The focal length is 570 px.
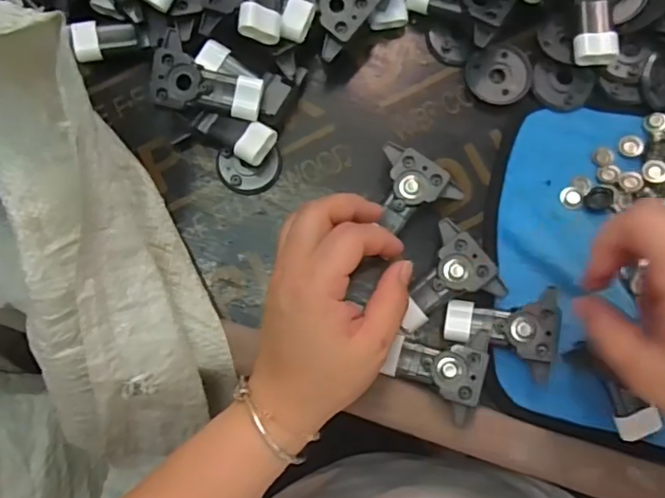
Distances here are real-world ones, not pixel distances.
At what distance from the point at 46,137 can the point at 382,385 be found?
0.235m

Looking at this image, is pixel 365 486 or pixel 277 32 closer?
pixel 277 32

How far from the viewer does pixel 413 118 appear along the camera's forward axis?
15.01 inches

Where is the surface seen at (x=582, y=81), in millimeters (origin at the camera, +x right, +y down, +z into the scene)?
(164, -110, 376)

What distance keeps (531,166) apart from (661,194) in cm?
8.2

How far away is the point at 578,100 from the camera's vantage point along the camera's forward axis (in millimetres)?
377

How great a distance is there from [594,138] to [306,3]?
0.204 metres

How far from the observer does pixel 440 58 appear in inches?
15.25

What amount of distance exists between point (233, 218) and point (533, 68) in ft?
0.729

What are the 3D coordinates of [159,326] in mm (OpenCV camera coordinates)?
(-101, 45, 333)

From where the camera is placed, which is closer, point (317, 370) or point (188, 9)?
point (317, 370)

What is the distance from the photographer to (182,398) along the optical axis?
35.4 centimetres

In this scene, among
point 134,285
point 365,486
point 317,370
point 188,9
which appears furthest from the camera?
point 365,486

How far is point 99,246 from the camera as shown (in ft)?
1.009

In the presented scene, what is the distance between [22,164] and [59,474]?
0.409 metres

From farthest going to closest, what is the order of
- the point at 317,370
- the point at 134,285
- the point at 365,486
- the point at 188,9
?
the point at 365,486
the point at 188,9
the point at 134,285
the point at 317,370

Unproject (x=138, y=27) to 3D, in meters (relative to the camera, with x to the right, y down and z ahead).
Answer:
(-0.125, -0.143, 0.375)

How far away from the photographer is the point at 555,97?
378 millimetres

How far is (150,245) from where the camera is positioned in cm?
34.9

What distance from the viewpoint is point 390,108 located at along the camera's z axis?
385 millimetres

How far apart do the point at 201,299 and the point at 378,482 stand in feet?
0.631

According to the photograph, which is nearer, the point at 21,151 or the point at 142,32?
the point at 21,151

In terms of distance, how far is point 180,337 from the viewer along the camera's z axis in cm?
34.0
